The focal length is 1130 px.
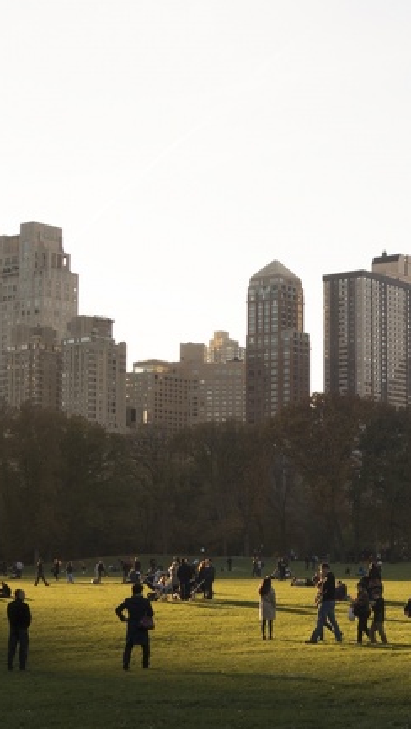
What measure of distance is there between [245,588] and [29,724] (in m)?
39.2

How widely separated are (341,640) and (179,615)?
36.5 feet

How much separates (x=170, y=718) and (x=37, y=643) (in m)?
13.8

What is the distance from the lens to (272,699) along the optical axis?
18.8 meters

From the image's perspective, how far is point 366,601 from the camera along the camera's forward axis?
2766 centimetres

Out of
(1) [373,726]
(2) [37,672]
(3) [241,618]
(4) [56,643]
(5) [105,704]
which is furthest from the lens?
(3) [241,618]

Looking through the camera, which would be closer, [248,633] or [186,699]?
[186,699]

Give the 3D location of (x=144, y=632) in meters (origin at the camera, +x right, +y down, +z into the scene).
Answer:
(-1.30, 5.66, 23.71)

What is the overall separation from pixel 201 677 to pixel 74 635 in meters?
11.0

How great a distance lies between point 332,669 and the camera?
2265cm

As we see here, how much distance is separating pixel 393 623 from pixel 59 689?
14376 millimetres

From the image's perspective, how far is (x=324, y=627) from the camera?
2876cm

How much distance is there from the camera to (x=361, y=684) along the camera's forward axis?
20217mm

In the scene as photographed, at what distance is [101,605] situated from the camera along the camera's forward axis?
43852 millimetres

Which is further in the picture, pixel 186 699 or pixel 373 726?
pixel 186 699

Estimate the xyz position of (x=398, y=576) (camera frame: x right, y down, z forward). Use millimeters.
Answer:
(11452, 12655, 66543)

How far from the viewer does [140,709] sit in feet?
59.3

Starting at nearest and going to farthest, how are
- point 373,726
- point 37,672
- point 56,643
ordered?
point 373,726 → point 37,672 → point 56,643

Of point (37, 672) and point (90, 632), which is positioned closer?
point (37, 672)

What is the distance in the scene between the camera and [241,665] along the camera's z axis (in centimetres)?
2366

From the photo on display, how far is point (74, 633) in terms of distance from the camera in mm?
32654

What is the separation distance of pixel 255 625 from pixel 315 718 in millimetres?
16940

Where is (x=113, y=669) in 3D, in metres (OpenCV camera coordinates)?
(-1.97, 6.55, 24.07)
